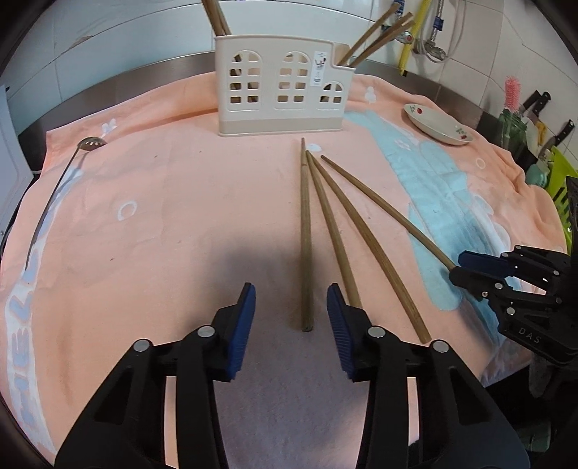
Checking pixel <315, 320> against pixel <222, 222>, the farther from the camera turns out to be pixel <222, 222>.
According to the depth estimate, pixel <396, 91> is 41.8 cm from the camera.
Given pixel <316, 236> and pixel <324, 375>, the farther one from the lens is pixel <316, 236>.
